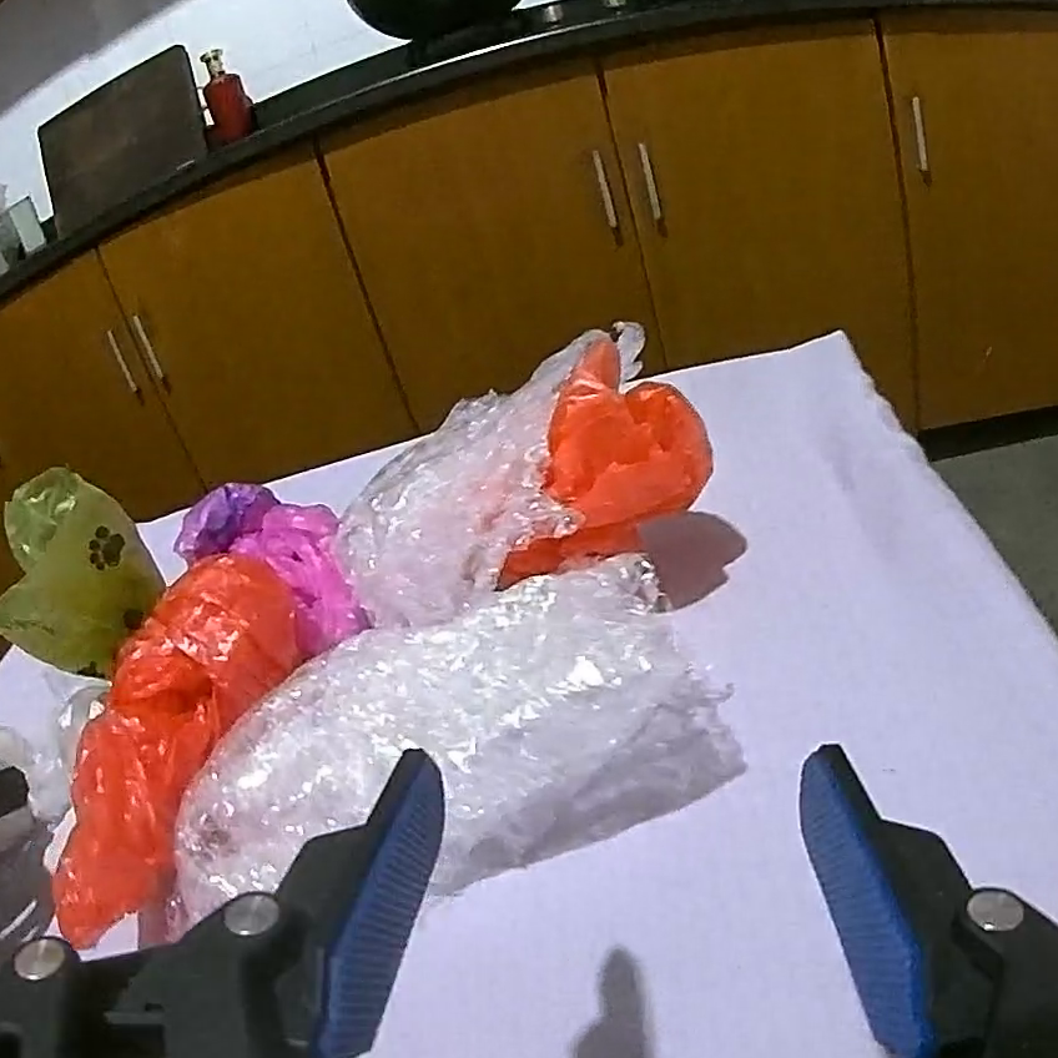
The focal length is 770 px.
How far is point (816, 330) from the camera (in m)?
1.04
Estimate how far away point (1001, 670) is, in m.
0.21
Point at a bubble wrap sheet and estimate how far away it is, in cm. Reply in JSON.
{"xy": [563, 718], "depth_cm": 19.1}
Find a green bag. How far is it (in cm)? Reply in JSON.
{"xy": [91, 582], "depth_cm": 23.7}
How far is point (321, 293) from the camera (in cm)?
95.8
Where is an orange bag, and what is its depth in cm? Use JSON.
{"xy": [216, 638], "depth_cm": 23.8}
